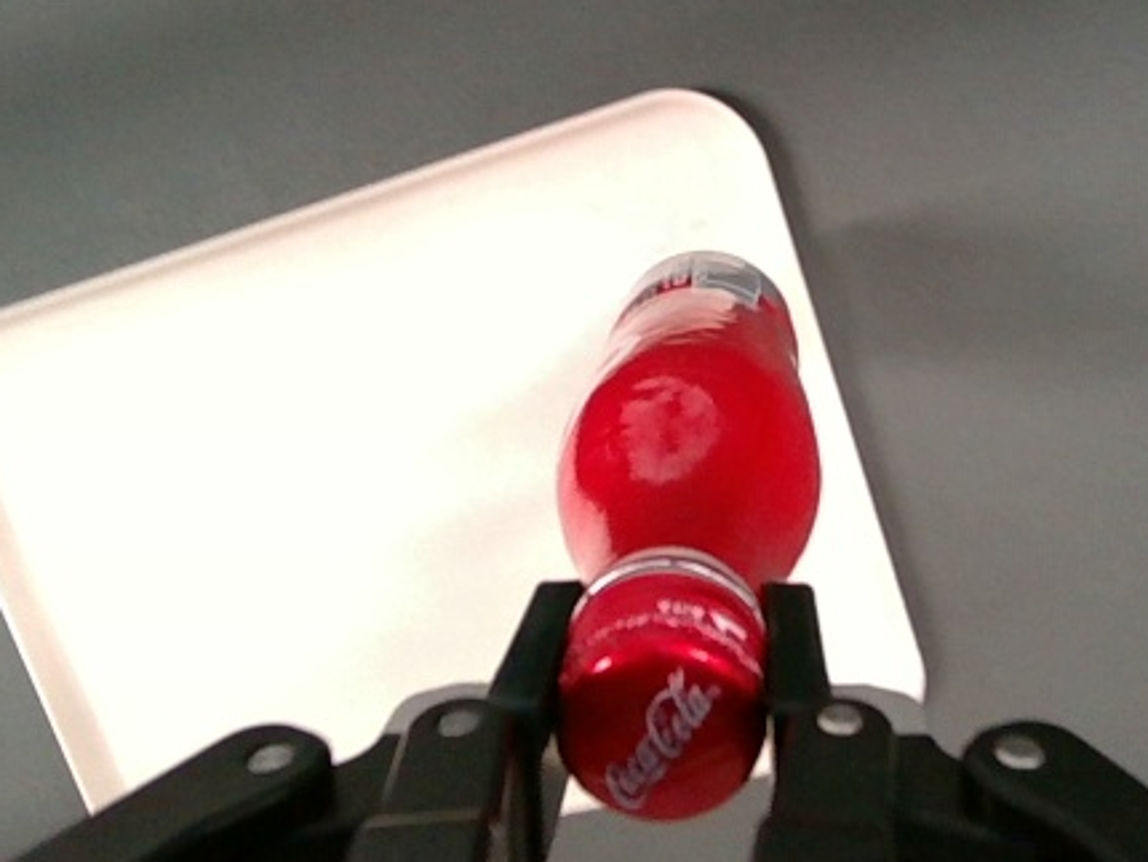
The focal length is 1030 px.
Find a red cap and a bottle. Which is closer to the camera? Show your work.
Red cap: pixel (663, 681), depth ≈ 12.1 cm
Bottle: pixel (692, 455), depth ≈ 17.0 cm
Depths: 12.1 < 17.0
Answer: red cap
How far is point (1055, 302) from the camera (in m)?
0.367
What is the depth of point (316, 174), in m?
0.390
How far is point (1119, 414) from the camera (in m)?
0.371
